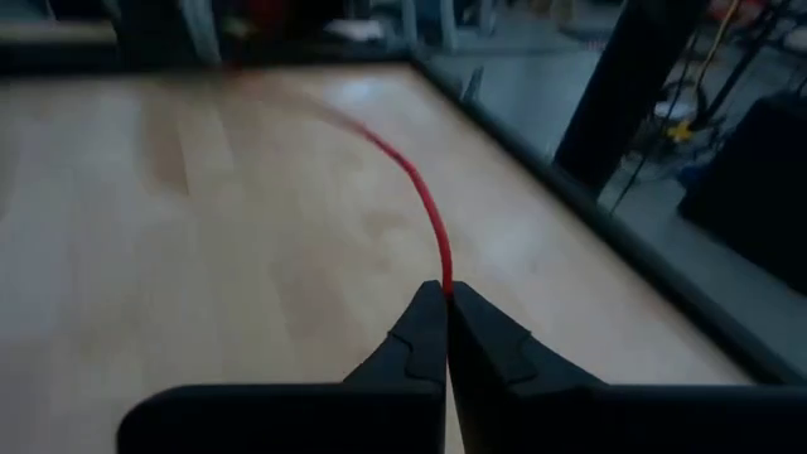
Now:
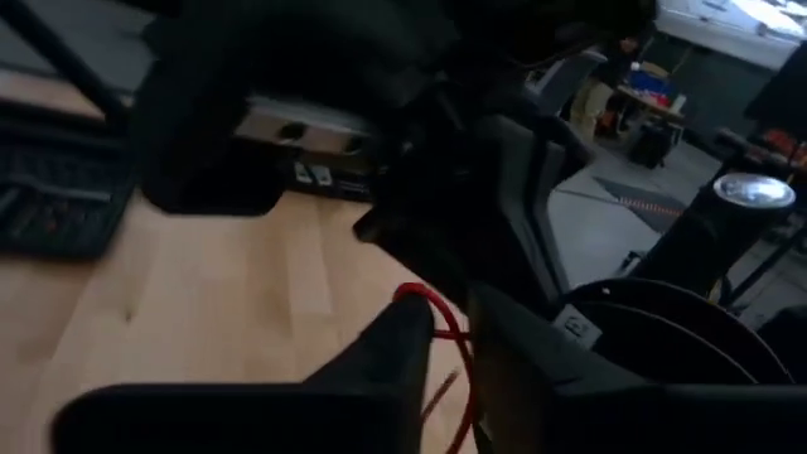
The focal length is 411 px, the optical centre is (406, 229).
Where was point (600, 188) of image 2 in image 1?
[569, 40]
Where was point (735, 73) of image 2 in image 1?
out of view
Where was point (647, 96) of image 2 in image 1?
out of view
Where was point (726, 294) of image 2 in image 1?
[702, 111]
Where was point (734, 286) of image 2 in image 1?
[710, 102]
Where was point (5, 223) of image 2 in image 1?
out of view
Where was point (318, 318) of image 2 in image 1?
[219, 174]
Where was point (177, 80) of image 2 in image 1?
moved
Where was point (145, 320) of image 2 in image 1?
[14, 209]
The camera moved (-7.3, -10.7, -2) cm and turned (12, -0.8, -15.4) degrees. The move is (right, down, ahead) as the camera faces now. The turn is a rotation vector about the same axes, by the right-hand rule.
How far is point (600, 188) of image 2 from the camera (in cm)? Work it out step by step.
Same point in image 1: (569, 40)
Lens distortion: small
With the camera's turn undone = (569, 40) rotated by (-12, 0.8, 15.4) degrees = (597, 181)
Parallax in y = 181 - 188 = -7 px, too small to triangulate
Depth: about 419.8 cm
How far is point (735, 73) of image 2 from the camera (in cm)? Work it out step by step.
Same point in image 1: out of view, so can't triangulate
Depth: about 457.7 cm
